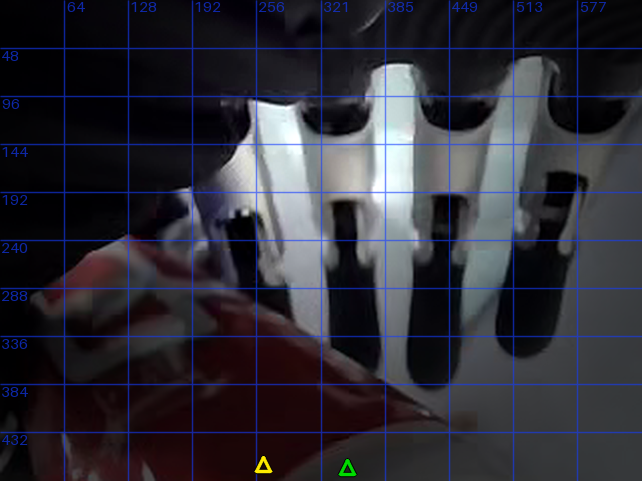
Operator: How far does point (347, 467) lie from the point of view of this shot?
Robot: It's roughly 7 cm from the lens.
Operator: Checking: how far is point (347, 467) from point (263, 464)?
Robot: I'd say 1 cm.
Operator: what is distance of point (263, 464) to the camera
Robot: Around 7 cm.
